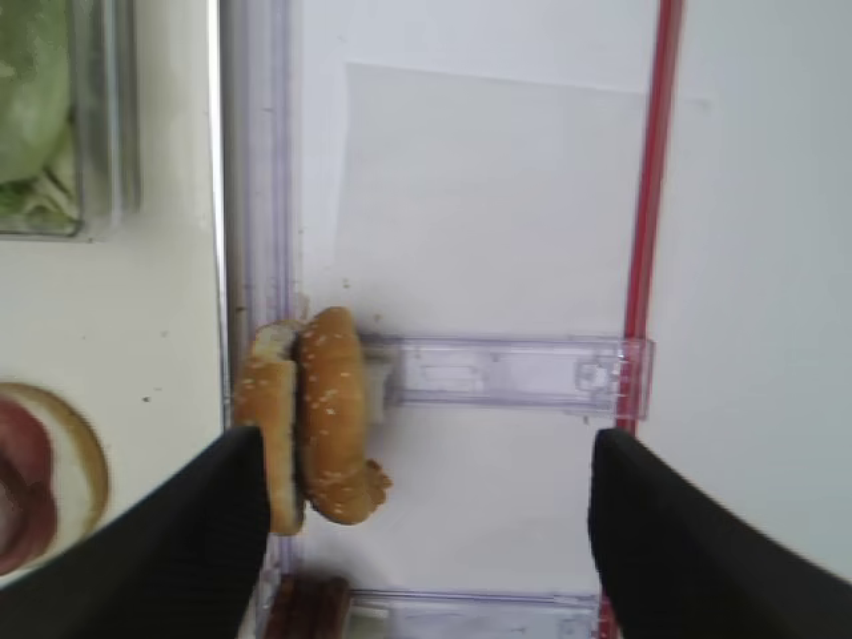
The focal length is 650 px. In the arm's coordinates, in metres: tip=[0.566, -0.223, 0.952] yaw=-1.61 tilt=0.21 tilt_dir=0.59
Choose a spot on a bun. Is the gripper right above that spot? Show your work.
Bun: at (348, 485)
Spot straight below the gripper: (475, 287)
Gap right in the picture ≈ -0.042 m
Gap up in the picture ≈ -0.059 m
Picture right, in the arm's axes = (cos(yaw), sin(yaw)) = (cos(-1.61), sin(-1.61)) = (-0.039, -0.999)
Picture up, in the arm's axes = (-sin(yaw), cos(yaw)) = (0.999, -0.039)
Move = gap right · picture right + gap up · picture up = -0.042 · (-0.039, -0.999) + (-0.059) · (0.999, -0.039) = (-0.057, 0.044) m
New position = tip + move = (0.566, -0.223) + (-0.057, 0.044) = (0.509, -0.179) m
Length of the move = √((-0.057)² + 0.044²) = 0.072 m
Lined up (within 0.02 m)? 0.072 ≥ 0.02, so no
